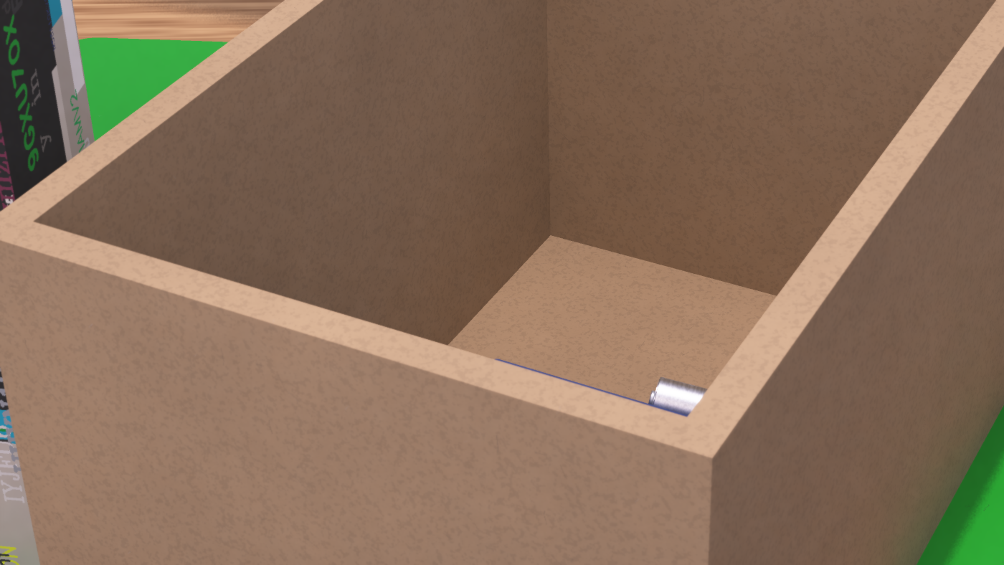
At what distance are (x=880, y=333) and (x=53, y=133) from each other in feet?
0.797

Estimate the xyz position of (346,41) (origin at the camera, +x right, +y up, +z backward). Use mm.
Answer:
(-48, 74, -637)

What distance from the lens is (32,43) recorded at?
58.2 cm

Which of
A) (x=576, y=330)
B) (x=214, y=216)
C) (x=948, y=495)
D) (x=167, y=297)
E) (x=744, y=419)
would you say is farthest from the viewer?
(x=576, y=330)

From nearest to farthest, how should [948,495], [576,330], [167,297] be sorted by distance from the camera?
[167,297] → [948,495] → [576,330]

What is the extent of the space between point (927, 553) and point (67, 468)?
0.277m

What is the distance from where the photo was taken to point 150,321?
0.503 meters

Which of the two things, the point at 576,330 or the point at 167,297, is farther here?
the point at 576,330

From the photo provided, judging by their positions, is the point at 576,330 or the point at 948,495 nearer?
the point at 948,495

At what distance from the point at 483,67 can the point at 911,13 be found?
0.148 meters

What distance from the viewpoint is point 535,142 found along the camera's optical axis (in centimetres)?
78.1

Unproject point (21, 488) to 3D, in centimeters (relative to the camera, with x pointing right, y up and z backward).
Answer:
(-14.7, -6.3, -63.8)

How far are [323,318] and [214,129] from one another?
0.120 meters

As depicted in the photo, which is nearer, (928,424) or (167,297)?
(167,297)

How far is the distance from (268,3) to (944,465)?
46.6 centimetres

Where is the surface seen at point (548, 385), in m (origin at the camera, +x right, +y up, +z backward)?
(0.010, -0.023, -0.460)

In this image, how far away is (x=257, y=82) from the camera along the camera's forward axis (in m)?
0.598

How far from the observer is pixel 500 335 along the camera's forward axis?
0.761 meters

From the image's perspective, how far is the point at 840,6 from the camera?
702 mm

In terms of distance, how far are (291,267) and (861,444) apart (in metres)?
0.190

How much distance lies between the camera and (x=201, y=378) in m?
0.505

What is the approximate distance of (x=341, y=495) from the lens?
50.2 cm

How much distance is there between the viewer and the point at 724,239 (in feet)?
2.546
